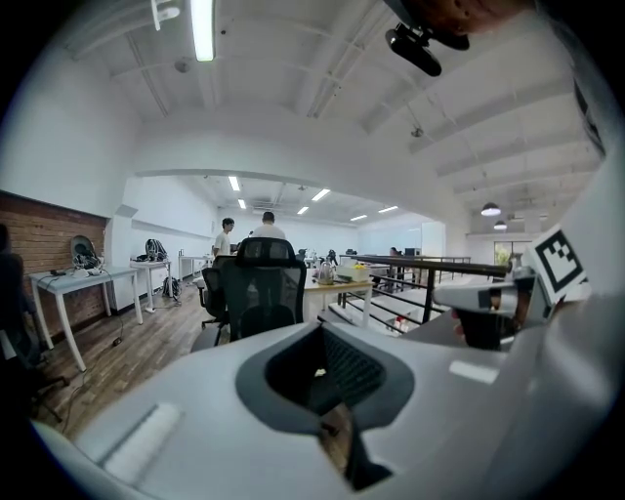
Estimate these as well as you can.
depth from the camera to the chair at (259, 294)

0.80m.

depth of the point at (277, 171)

1.98m.

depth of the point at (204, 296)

1.48m.

